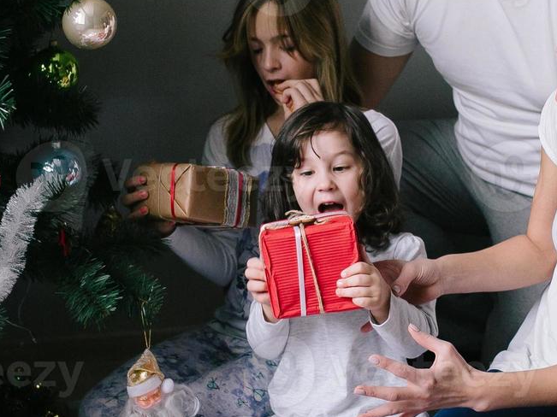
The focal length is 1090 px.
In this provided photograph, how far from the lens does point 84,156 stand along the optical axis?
1841 millimetres

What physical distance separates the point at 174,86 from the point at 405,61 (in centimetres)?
52

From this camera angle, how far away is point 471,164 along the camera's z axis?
7.78 feet

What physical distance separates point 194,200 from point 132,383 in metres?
0.33

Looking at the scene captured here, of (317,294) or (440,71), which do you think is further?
(440,71)

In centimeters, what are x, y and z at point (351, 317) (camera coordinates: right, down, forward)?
(12, 19, 186)

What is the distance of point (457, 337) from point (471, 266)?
0.68 m

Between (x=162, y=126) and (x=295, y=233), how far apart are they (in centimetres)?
88

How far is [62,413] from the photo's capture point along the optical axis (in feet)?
6.48

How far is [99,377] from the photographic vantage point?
2352mm

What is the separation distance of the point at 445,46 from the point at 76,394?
1056mm

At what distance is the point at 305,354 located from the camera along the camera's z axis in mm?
1879

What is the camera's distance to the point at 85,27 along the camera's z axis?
5.67 feet

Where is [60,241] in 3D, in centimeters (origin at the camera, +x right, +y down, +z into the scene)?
(-36, 5, 179)

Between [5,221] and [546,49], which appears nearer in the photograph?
[5,221]

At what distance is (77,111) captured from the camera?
5.98 ft

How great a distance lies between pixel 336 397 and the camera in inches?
72.6

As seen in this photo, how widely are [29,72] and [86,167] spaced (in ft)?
0.61

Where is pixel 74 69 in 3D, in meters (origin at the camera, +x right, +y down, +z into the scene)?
(-0.33, -0.23, 1.79)

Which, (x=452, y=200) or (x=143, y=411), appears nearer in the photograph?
(x=143, y=411)

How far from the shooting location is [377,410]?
59.4 inches
